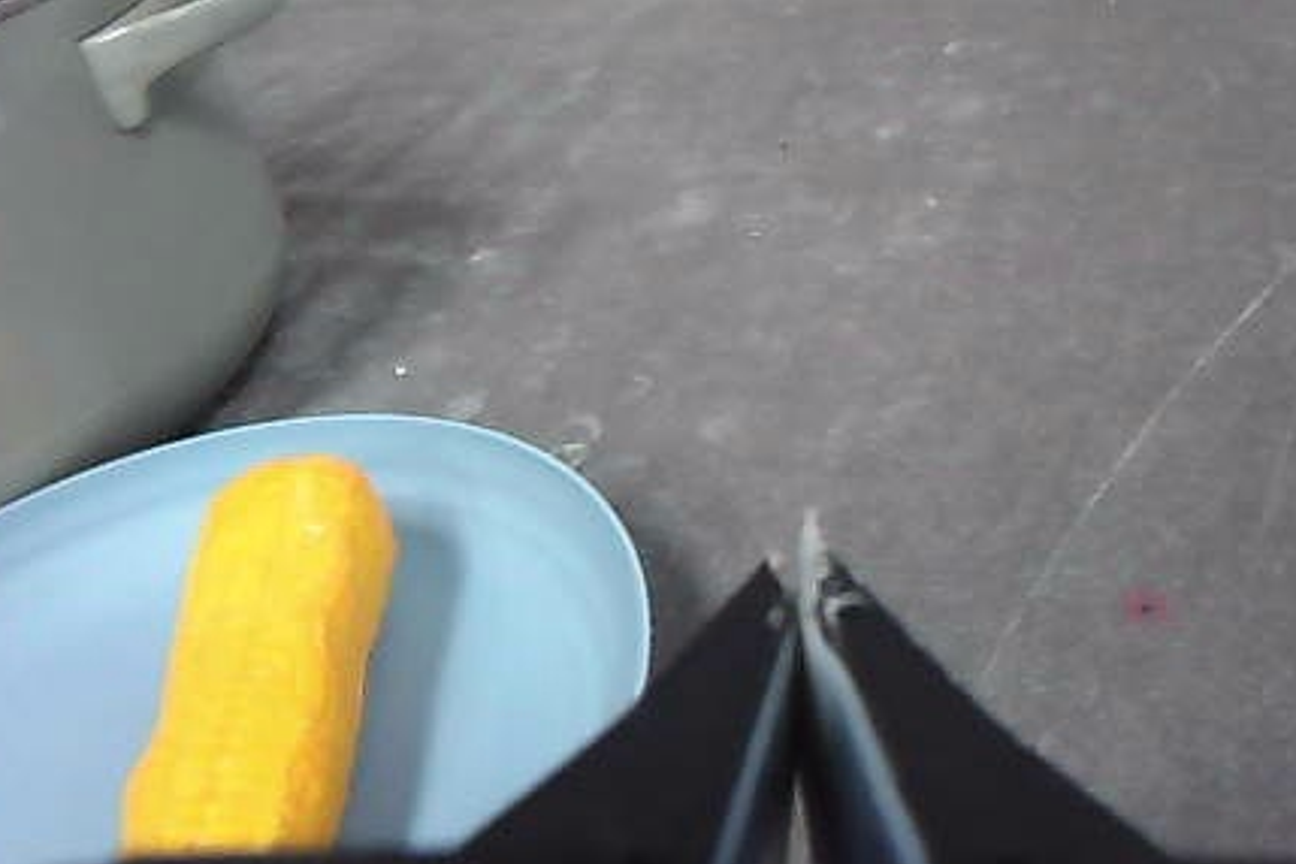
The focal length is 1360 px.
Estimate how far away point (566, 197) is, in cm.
50.7
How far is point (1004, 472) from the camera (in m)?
0.34
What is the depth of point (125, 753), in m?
0.29
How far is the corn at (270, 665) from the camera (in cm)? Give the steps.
Physical span ≈ 3.9 cm
Opposite edges: (171, 643), (368, 688)
Apparent span = √((368 − 171)² + (688 − 643)²) = 202 px
Distance from the camera = focal length × physical span / apparent span = 1360 × 3.9 / 202 = 26.3 cm
